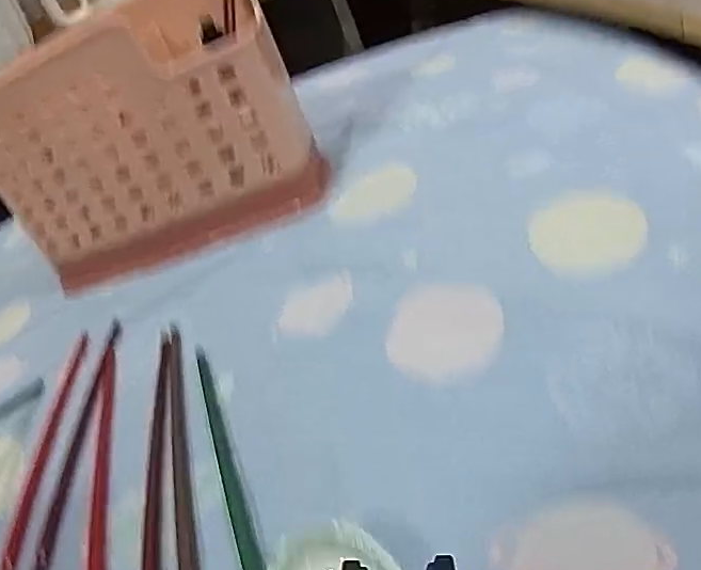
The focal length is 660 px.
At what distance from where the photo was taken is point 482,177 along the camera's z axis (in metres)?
0.334

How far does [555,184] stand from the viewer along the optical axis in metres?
0.310

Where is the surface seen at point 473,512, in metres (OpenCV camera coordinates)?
(0.038, 0.069, 0.192)

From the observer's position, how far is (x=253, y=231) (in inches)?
14.69

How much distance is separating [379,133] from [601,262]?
0.194 meters

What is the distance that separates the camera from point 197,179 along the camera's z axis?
35.9 centimetres

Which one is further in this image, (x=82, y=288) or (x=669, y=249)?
(x=82, y=288)

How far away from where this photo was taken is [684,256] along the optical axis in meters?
0.245

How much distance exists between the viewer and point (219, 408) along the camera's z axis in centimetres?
27.0

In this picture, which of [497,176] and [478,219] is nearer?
[478,219]

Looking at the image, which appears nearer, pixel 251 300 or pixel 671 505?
pixel 671 505

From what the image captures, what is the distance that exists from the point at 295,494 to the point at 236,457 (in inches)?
1.36

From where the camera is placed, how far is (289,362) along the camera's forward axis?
27.6 centimetres

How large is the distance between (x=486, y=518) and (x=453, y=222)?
158mm

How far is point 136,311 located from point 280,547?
19.3 cm

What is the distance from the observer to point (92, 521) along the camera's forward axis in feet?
0.796

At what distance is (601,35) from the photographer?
44.3 centimetres

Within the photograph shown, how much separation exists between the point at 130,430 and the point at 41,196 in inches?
6.73

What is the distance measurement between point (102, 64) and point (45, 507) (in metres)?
0.217

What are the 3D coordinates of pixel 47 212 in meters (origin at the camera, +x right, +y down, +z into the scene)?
(-0.184, -0.051, 0.375)

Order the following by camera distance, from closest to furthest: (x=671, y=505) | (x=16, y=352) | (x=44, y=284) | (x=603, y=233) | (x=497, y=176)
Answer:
(x=671, y=505) < (x=603, y=233) < (x=497, y=176) < (x=16, y=352) < (x=44, y=284)

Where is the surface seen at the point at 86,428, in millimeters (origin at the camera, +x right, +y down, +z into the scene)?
(-127, 64, 294)

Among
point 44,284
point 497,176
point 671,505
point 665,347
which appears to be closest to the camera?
point 671,505
